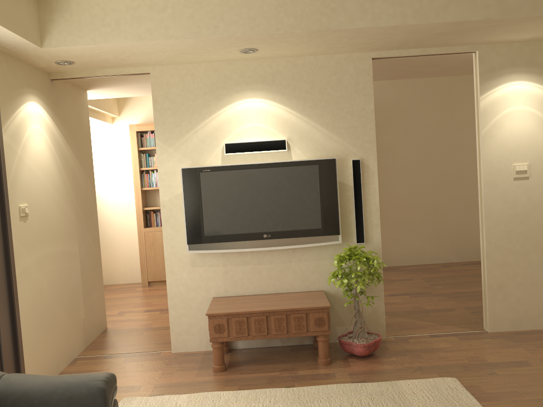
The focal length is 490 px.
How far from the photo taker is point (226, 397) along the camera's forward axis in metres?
3.54

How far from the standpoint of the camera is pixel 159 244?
743 cm

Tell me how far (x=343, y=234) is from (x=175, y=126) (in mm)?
1790

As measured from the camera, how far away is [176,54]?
4008 millimetres

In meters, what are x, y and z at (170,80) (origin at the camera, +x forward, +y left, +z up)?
(4.38, 0.90, 1.09)

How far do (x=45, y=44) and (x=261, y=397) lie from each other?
2.99 meters

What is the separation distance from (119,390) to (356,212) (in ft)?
8.02

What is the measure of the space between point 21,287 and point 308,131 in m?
2.64

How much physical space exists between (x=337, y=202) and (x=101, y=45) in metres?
2.28

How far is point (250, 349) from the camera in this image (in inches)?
177

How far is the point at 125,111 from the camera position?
7.60m

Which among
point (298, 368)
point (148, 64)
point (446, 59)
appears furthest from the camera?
point (446, 59)

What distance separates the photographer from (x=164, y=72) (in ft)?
14.4

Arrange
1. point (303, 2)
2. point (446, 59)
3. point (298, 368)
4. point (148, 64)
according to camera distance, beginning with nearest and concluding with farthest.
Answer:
point (303, 2) → point (298, 368) → point (148, 64) → point (446, 59)

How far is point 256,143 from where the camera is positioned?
14.4 ft

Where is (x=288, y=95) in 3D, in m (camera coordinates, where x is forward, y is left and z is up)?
(4.40, -0.15, 0.96)

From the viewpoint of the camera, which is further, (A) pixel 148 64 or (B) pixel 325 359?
(A) pixel 148 64

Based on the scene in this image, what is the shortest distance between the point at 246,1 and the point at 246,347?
9.67 ft

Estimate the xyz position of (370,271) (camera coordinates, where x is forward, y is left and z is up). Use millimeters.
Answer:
(4347, -866, -597)

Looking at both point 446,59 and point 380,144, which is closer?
point 446,59

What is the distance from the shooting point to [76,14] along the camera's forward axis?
3570 mm

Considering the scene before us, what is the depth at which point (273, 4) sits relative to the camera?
3579 mm
